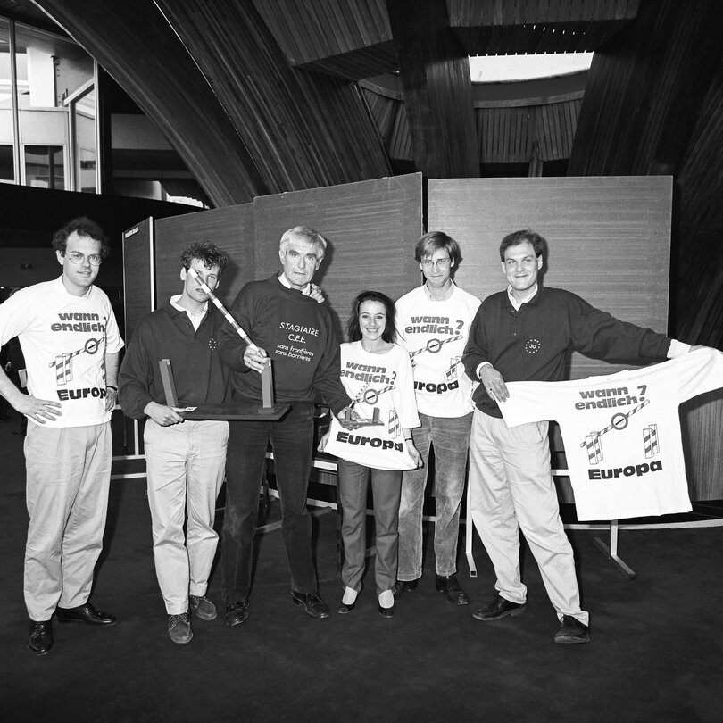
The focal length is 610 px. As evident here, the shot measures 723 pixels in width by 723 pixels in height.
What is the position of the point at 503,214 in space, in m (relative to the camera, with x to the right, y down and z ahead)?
(0.88, -0.90, 3.78)

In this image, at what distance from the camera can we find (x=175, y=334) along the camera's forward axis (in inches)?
103

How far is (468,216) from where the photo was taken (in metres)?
3.80

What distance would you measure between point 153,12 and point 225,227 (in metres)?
3.51

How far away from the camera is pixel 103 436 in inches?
105

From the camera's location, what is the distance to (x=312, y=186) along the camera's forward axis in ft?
22.5

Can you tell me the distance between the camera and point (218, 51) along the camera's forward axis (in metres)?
6.18

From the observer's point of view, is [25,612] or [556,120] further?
[556,120]

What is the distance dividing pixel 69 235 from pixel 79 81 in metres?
10.6

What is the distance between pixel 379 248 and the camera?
12.8 ft

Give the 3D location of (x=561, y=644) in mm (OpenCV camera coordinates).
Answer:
(836, 1178, 2555)

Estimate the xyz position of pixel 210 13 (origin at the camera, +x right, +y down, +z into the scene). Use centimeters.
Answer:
(-150, -345, 608)

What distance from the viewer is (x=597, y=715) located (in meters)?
2.07

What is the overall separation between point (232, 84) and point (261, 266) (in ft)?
9.18

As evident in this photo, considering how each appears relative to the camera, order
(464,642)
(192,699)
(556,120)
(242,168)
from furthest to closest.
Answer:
(556,120) → (242,168) → (464,642) → (192,699)

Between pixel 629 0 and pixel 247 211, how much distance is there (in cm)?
394

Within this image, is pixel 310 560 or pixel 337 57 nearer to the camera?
pixel 310 560

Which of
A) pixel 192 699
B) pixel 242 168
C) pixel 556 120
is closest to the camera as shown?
pixel 192 699

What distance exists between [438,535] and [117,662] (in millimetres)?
1513

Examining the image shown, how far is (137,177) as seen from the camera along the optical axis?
39.3 ft

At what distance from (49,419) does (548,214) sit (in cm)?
294

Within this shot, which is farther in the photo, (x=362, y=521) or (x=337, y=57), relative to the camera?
(x=337, y=57)

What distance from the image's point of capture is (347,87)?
7.01 meters
